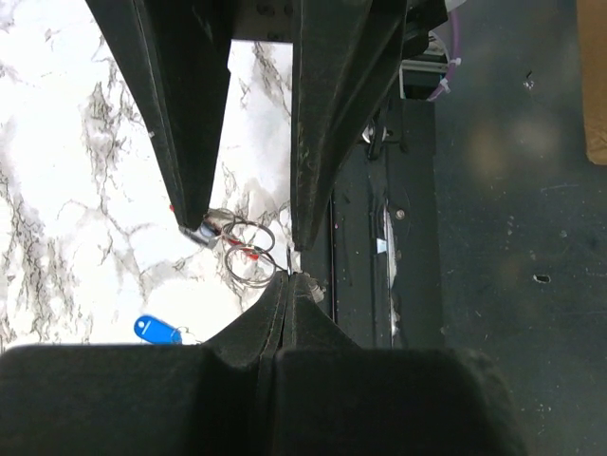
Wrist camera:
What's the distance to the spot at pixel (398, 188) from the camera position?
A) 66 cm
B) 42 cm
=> B
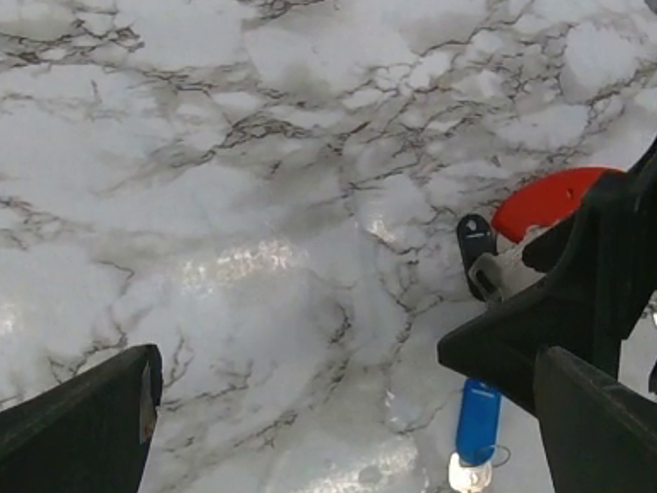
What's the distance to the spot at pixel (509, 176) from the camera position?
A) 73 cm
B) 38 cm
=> B
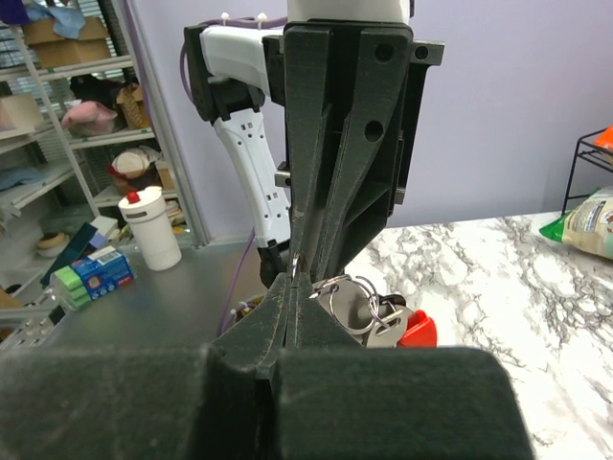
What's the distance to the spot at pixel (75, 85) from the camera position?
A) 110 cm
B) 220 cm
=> B
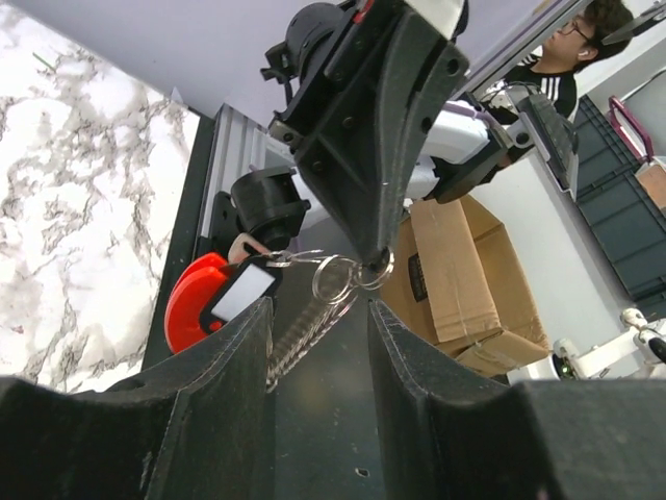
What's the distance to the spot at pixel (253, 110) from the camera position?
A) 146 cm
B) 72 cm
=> B
